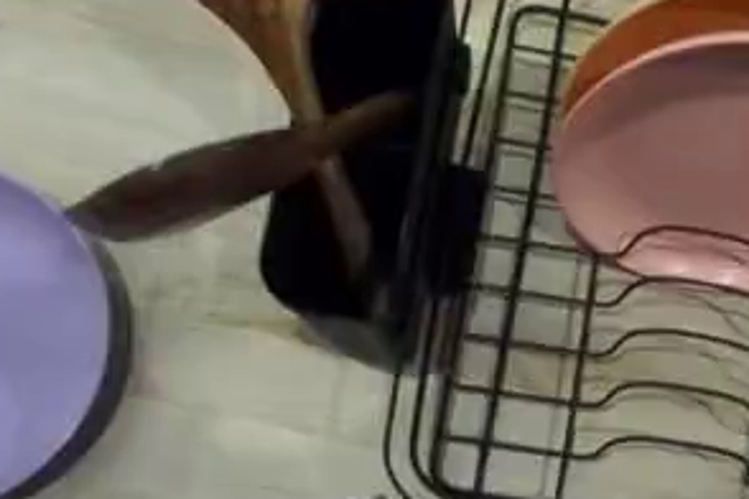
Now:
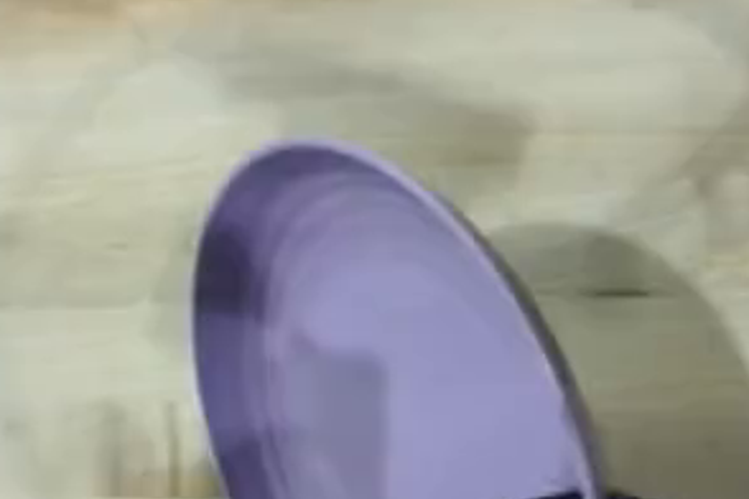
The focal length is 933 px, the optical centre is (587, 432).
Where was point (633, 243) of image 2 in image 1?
[113, 258]
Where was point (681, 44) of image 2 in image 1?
[192, 126]
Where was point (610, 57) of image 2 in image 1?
[132, 116]
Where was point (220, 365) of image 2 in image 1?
out of view
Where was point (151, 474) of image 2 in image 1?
out of view
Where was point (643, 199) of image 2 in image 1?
hidden
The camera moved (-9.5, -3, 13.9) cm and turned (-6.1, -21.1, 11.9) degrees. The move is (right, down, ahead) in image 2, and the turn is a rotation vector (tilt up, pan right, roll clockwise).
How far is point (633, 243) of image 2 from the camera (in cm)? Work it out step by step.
Match in image 1: (113, 258)
Lens distortion: small
Without the rotation = (113, 258) rotated by (6.1, 21.1, -11.9) degrees = (453, 237)
Parallax in x = 453 - 633 = -180 px
Pixels from centre = 453 - 587 = -134 px
Depth = (focal length * move right - pixels from centre * move ahead) / parallax = (933 * (-9.5) - (-134) * 13.9) / (-180) = (-8863.5 - (-1862.6)) / (-180) = -7000.9 / (-180) = 38.9 cm
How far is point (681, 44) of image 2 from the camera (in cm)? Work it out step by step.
Match in image 1: (192, 126)
Lens distortion: small
Without the rotation = (192, 126) rotated by (6.1, 21.1, -11.9) degrees = (488, 96)
Parallax in x = 488 - 681 = -193 px
Pixels from centre = 488 - 587 = -99 px
Depth = (focal length * move right - pixels from centre * move ahead) / parallax = (933 * (-9.5) - (-99) * 13.9) / (-193) = (-8863.5 - (-1376.1)) / (-193) = -7487.4 / (-193) = 38.8 cm
